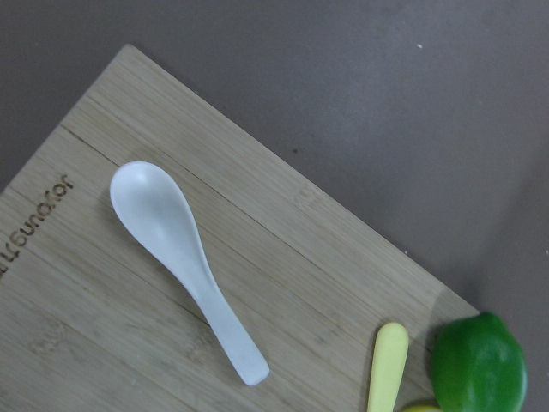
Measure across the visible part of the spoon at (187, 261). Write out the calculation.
Actual span ~ 14.9 cm
Endpoints: (123, 165), (265, 377)
Span in pixels = sqrt((265 - 123)**2 + (377 - 165)**2) = 255 px
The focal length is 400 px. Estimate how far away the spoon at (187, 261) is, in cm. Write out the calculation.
Depth = focal length * actual span / span in pixels = 400 * 14.9 / 255 = 23.4 cm
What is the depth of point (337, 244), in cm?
25.7
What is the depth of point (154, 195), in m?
0.22
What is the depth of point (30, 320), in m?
0.22
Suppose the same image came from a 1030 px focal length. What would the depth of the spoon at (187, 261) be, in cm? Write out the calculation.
Depth = focal length * actual span / span in pixels = 1030 * 14.9 / 255 = 60.2 cm
